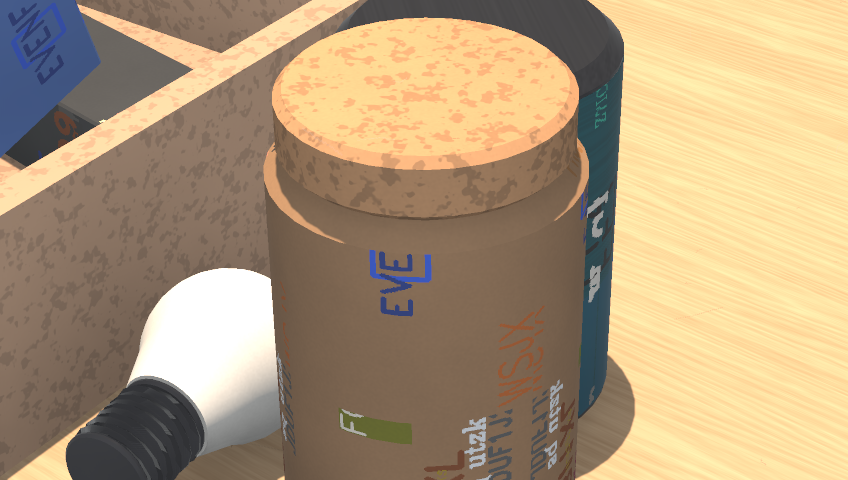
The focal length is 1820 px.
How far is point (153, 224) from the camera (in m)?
0.505
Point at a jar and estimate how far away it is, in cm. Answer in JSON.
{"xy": [427, 255], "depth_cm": 36.4}
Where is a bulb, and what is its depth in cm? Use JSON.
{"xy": [189, 382], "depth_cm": 46.0}
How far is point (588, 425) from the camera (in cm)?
50.0
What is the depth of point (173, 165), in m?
0.504
